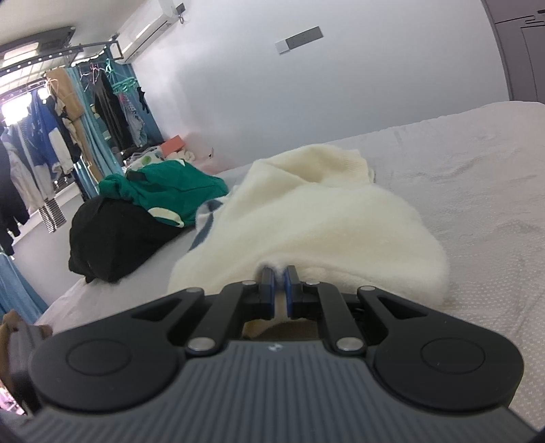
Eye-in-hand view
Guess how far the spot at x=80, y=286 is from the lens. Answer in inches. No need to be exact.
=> That's 26 in.
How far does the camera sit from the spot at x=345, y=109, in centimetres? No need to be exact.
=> Roughly 163 cm.
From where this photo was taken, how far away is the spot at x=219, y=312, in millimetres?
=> Around 71 mm.
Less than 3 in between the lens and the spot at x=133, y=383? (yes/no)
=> Yes.
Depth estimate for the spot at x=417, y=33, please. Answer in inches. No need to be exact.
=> Its depth is about 46 in.
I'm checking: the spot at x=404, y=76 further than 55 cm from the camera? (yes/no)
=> Yes.
